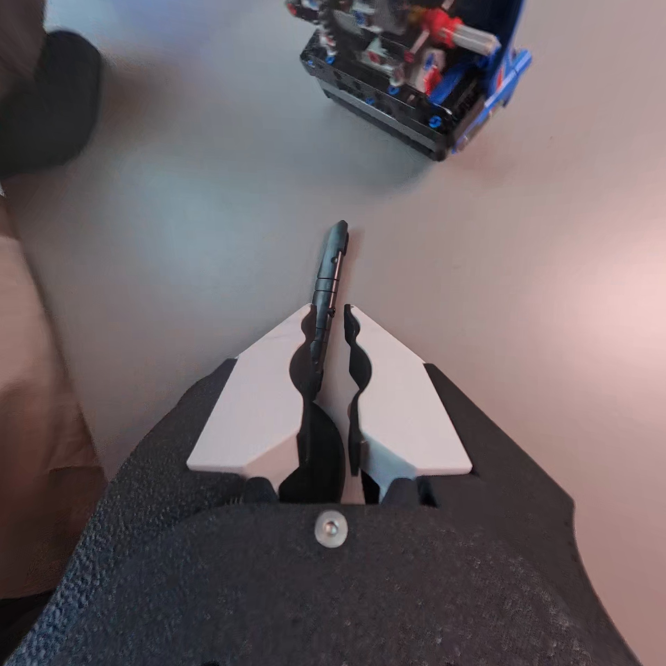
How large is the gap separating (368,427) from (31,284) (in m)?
0.35

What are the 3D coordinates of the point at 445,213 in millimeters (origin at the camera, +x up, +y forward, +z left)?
(71, 167, -67)

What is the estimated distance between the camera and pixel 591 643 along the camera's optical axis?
0.04m

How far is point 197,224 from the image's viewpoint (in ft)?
0.72

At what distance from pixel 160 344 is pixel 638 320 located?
0.30m

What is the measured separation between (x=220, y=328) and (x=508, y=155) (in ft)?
0.69

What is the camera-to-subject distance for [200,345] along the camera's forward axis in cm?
20.8

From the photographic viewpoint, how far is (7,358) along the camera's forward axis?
217 mm

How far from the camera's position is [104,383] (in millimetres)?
230

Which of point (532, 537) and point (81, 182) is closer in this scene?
point (532, 537)

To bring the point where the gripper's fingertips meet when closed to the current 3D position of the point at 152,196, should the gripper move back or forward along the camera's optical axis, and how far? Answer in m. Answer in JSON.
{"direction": "forward", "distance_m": 0.082}

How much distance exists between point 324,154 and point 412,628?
0.739 feet

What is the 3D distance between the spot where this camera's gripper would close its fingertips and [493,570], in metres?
0.12

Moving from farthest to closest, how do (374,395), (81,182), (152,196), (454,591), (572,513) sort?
(81,182)
(152,196)
(572,513)
(374,395)
(454,591)

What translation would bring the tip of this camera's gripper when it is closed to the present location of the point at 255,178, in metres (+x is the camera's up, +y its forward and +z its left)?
(0.100, 0.054, 0.058)

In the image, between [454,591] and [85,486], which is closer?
[454,591]

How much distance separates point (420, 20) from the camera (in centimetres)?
10.2

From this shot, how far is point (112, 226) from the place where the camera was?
244 millimetres

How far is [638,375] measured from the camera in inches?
5.33

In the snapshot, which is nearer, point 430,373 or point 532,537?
point 532,537

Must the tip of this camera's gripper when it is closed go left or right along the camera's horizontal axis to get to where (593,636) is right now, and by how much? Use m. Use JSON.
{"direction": "right", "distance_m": 0.038}

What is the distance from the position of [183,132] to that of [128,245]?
104mm

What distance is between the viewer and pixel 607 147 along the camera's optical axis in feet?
0.48

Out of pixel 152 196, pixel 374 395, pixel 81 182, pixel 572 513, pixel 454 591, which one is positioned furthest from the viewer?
pixel 81 182

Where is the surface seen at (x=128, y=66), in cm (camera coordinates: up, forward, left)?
(24.5, 25.6, 18.7)

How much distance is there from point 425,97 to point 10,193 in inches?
16.26

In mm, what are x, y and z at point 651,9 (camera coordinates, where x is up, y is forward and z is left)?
(167, 144, -164)
